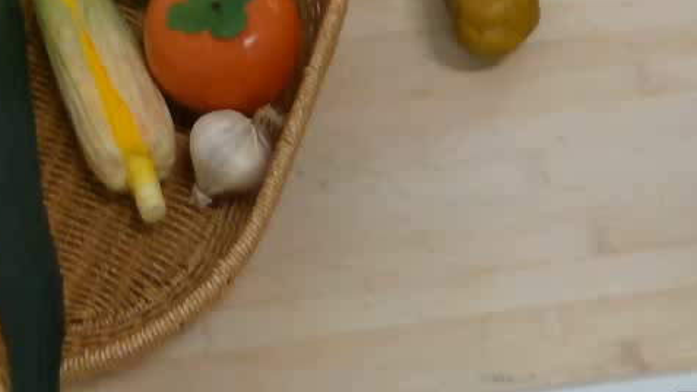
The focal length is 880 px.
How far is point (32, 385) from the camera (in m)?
0.41
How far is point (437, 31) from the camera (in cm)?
55.9
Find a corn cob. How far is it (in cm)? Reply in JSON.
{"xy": [119, 111], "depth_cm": 49.1}
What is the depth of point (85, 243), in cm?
52.2
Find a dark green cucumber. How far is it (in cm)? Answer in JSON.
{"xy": [18, 250], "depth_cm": 45.8}
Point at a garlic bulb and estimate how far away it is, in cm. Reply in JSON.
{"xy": [230, 147], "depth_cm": 48.3}
